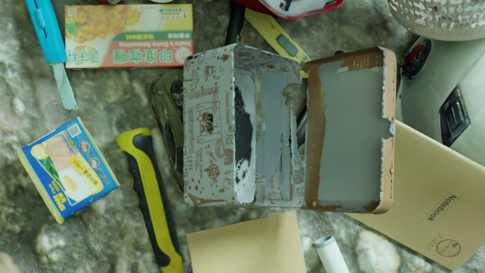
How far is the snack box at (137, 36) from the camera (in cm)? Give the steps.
Edges: (64, 38), (193, 35)
Physical size ≈ 15.7 cm
Size in the image = √((193 - 64)² + (38 - 35)²) = 129 px
Focal length ≈ 640 px
Depth = focal length × physical size / size in the image = 640 × 15.7 / 129 = 77.9 cm
